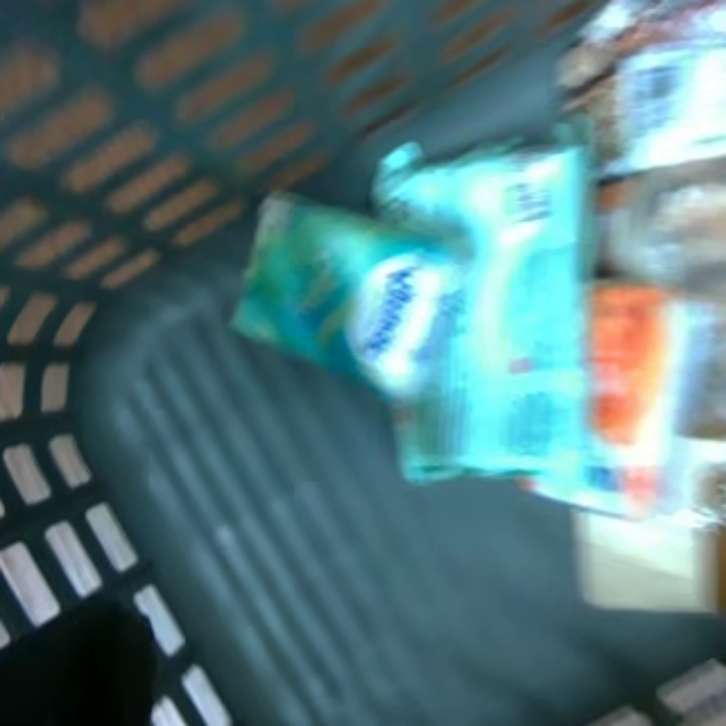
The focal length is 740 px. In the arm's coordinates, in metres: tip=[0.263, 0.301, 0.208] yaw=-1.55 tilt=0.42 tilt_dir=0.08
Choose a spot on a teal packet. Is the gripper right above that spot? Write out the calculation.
Teal packet: pixel (491, 424)
Where the gripper would land: (451, 469)
Error right in the image ≈ 0.012 m
Error up in the image ≈ 0.017 m
Image right, in the arm's axes = (cos(yaw), sin(yaw)) = (cos(-1.55), sin(-1.55)) = (0.021, -1.000)
Image up, in the arm's axes = (-sin(yaw), cos(yaw)) = (1.000, 0.021)
Move = error right · image right + error up · image up = 0.012 · (0.021, -1.000) + 0.017 · (1.000, 0.021) = (0.017, -0.012) m
New position = tip + move = (0.263, 0.301) + (0.017, -0.012) = (0.280, 0.289) m
Length of the move = √(0.017² + (-0.012)²) = 0.021 m
Lined up (within 0.02 m)? 0.021 ≥ 0.02, so no
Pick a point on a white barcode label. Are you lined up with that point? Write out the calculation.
White barcode label: pixel (713, 98)
Where the gripper would land: (451, 469)
Error right in the image ≈ 0.084 m
Error up in the image ≈ 0.123 m
Image right, in the arm's axes = (cos(yaw), sin(yaw)) = (cos(-1.55), sin(-1.55)) = (0.021, -1.000)
Image up, in the arm's axes = (-sin(yaw), cos(yaw)) = (1.000, 0.021)
Move = error right · image right + error up · image up = 0.084 · (0.021, -1.000) + 0.123 · (1.000, 0.021) = (0.125, -0.081) m
New position = tip + move = (0.263, 0.301) + (0.125, -0.081) = (0.388, 0.220) m
Length of the move = √(0.125² + (-0.081)²) = 0.149 m
Lined up (within 0.02 m)? 0.149 ≥ 0.02, so no
